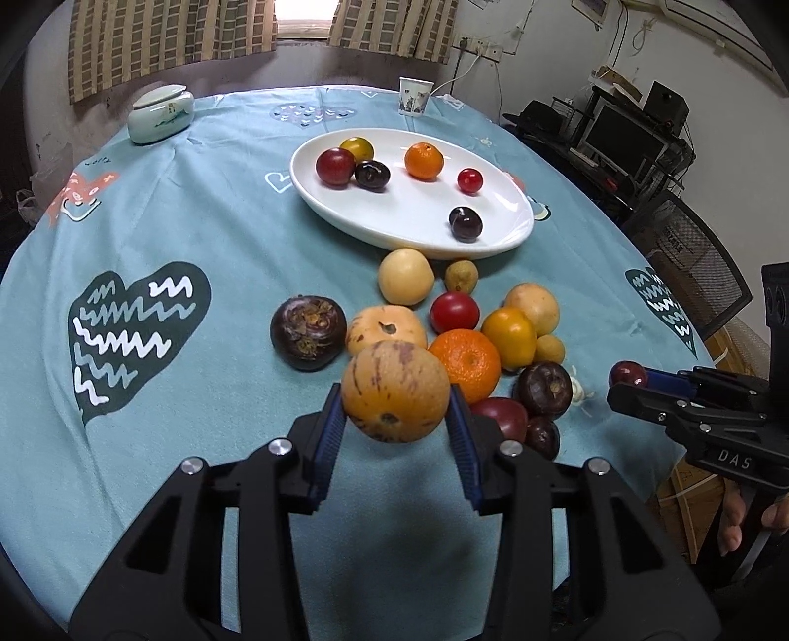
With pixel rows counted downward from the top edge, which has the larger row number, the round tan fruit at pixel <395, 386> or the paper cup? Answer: the round tan fruit
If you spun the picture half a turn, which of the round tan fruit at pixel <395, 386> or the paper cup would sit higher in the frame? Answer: the round tan fruit
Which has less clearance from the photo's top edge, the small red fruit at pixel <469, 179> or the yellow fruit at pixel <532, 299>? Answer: the small red fruit
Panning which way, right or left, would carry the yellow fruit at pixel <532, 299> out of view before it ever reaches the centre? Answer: left
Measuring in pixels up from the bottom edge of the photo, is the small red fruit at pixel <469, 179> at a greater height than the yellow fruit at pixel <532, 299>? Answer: yes
